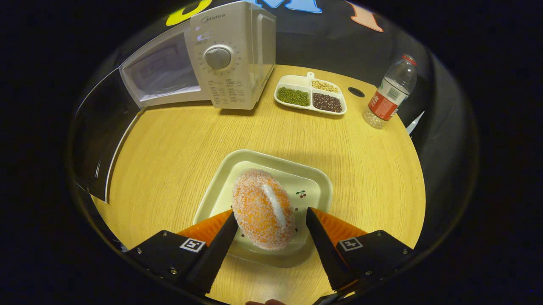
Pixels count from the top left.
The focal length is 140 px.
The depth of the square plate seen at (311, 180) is 7in.
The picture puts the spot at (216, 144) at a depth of 8in.
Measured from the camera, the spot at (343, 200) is 6in away.
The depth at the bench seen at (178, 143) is 8in.
